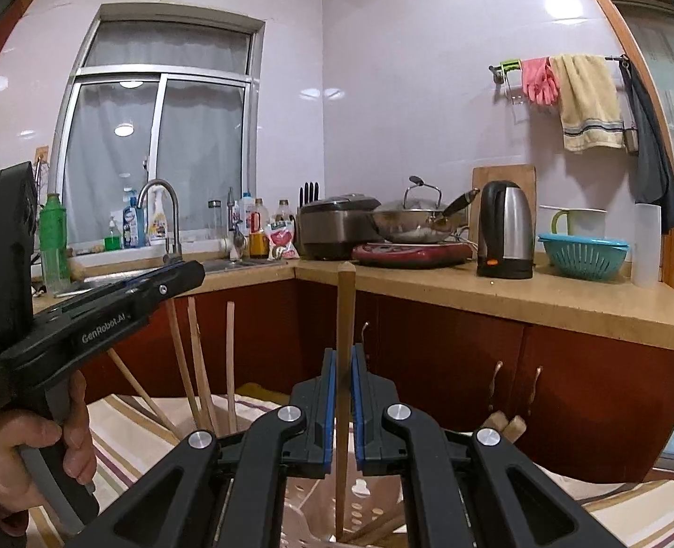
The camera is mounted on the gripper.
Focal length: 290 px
### Tell me how far into the scene the spot at x=521, y=146 sits, measured from the camera. I need it in millimeters.
820

### is the spot at x=202, y=443 behind the spot at x=164, y=83 depth-wise
(yes/no)
No.

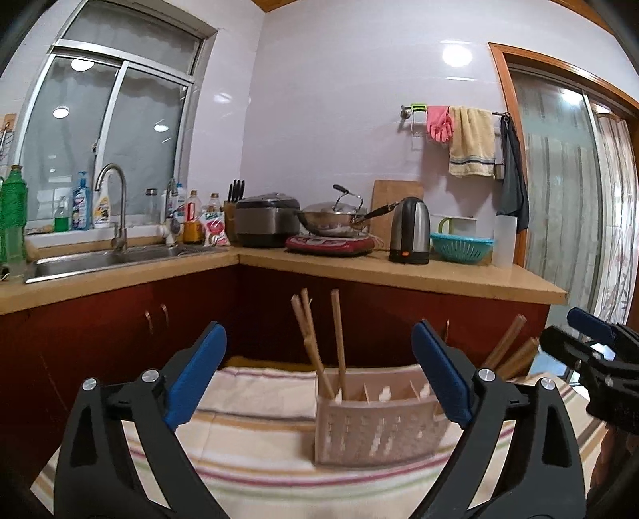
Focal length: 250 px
### Tell me how far into the scene the spot at x=247, y=455 sits, measured from the camera. I need it in millimeters.
261

